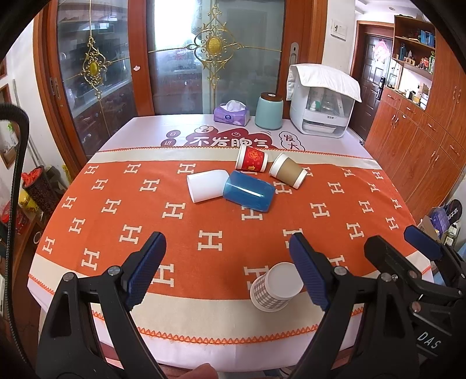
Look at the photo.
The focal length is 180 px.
In the real world, the longest dimension of the blue cup at 251,192 is about 4.0 inches.
To grasp the red cup at 251,159, the gripper must open about 3.0 inches.
To grasp the white cup at 207,184, the gripper must open about 3.2 inches.
The nearer to the camera, of the white cup at 207,184 and the teal jar, is the white cup.
To grasp the blue cup at 251,192, the gripper must open about 2.6 inches.
